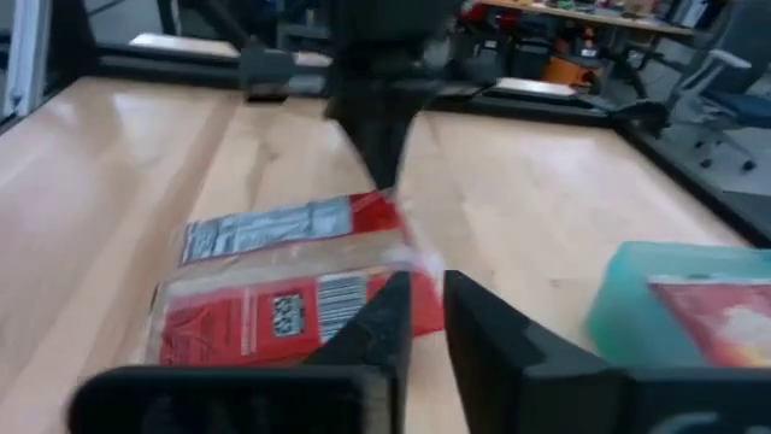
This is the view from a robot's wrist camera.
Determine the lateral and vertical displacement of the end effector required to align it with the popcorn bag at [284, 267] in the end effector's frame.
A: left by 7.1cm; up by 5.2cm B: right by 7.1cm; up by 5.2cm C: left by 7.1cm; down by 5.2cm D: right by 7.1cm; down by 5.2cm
C
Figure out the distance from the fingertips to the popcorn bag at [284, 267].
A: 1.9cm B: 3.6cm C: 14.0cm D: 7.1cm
C
